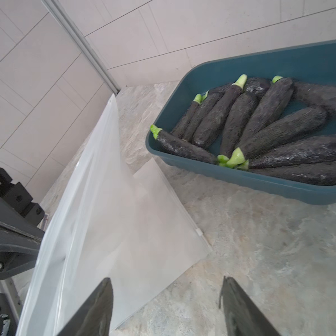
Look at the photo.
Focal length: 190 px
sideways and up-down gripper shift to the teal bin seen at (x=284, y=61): 21.0 cm right; 11.2 cm up
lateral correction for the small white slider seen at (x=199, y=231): Right
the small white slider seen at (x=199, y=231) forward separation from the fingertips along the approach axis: 18.6 cm
